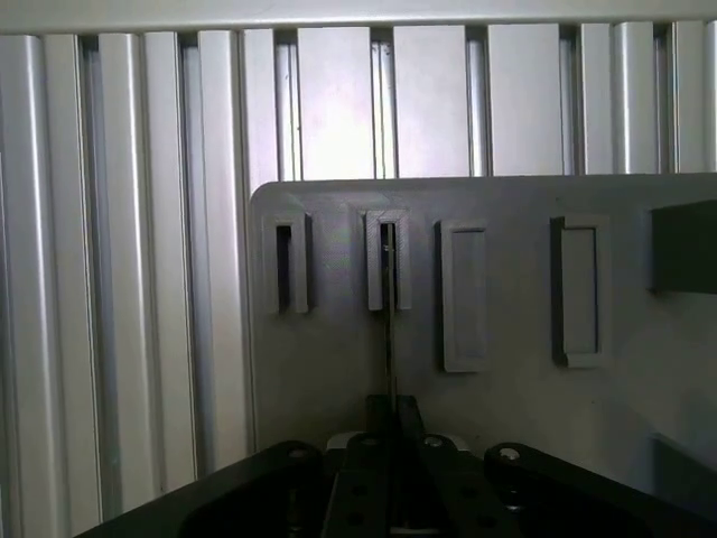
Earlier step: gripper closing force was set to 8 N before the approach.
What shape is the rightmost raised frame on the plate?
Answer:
It's a tall, narrow rectangle.
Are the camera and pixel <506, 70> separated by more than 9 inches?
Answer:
No.
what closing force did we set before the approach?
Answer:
It was set to 8 N.
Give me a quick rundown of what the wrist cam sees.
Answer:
A grey plate with raised rectangular frames sits on a slotted silver metal surface. A black gripper comes in from the bottom edge, with a thin upright piece in line with one of the narrow slots. Darker blocky parts stick up at the plate's right side.
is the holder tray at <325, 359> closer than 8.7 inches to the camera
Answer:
Yes.
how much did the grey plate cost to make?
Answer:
Can't tell the cost from a photo.
